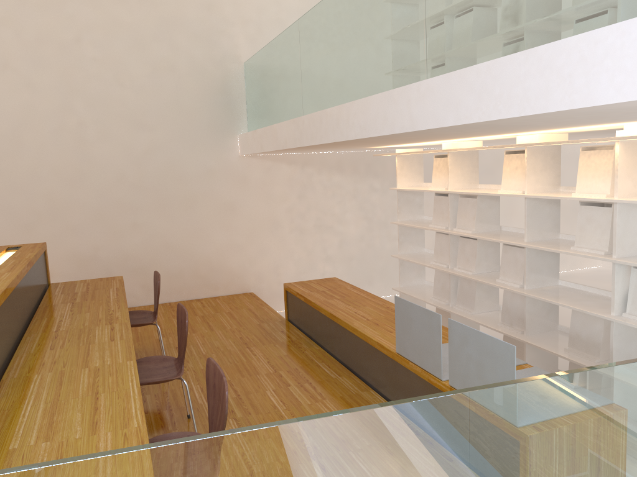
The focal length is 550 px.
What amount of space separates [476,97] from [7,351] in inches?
90.7

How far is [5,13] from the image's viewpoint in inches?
203

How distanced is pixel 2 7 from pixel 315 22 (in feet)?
10.5

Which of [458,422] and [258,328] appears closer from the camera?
[458,422]

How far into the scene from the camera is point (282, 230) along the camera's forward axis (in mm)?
6353

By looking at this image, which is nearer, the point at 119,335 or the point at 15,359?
the point at 15,359

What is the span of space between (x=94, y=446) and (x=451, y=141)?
12.3 ft

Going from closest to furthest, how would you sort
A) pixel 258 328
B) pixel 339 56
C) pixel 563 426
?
pixel 563 426
pixel 339 56
pixel 258 328

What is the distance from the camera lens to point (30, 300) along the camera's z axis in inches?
129

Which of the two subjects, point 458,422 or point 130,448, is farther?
point 458,422

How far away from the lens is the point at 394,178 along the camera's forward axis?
679cm

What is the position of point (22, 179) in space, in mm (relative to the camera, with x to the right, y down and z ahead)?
(-2871, -577, 5354)

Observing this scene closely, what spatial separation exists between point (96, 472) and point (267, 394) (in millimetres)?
2230

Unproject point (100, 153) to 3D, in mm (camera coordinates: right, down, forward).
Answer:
(-2203, -864, 5573)

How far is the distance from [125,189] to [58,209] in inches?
26.6

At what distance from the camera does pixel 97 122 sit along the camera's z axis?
553 centimetres

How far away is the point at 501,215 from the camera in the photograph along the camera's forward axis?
7430mm

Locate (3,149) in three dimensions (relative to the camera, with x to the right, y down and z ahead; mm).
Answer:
(-3008, -852, 5267)

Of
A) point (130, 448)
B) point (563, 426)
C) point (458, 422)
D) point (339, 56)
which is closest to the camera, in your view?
point (130, 448)

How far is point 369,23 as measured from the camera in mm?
3183

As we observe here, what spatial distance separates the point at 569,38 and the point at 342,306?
9.12 ft

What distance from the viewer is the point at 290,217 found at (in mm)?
6370

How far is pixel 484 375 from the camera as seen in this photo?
2.37 m
